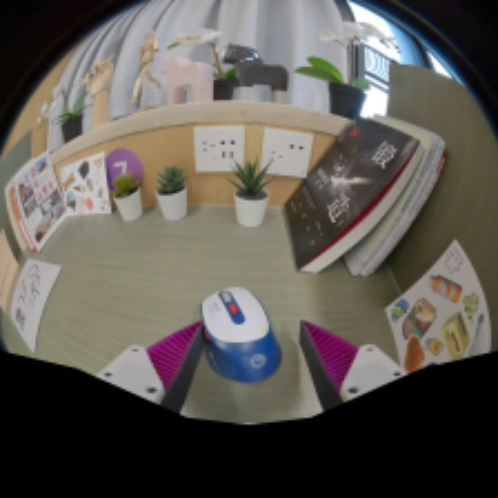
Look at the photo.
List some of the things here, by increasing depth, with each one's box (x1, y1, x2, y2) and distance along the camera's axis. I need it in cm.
- blue and white mouse: [200, 287, 280, 382]; 15.7 cm
- black book: [285, 118, 422, 273]; 20.0 cm
- white wall socket: [193, 127, 245, 171]; 30.3 cm
- white wall socket: [260, 129, 313, 178]; 30.8 cm
- small potted succulent: [113, 173, 142, 222]; 31.1 cm
- small potted succulent: [156, 167, 187, 220]; 31.6 cm
- small potted succulent: [227, 160, 273, 227]; 32.3 cm

